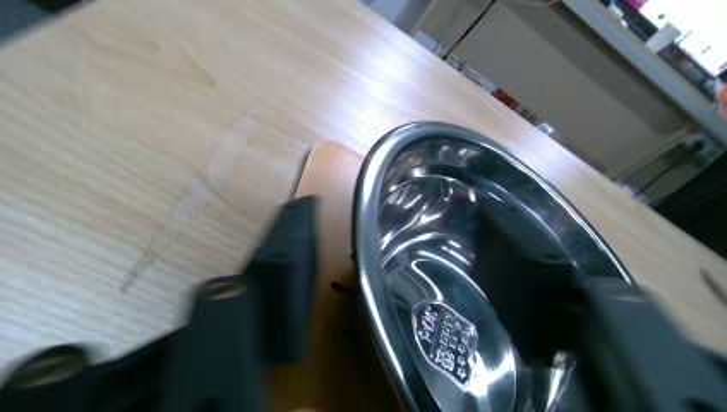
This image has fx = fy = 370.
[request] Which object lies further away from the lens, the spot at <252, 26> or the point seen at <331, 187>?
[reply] The spot at <252, 26>
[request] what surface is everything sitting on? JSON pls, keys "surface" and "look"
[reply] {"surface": "table or desk top", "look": "light wood grain with some scuff marks"}
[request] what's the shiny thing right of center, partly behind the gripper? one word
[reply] Bowl
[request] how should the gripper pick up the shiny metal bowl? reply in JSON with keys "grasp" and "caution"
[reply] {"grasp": "pinch the rim with one finger inside and one outside", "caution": "smooth metal can slip, so grip firmly and lift slowly"}
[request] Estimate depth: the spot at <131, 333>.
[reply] 9.8 centimetres
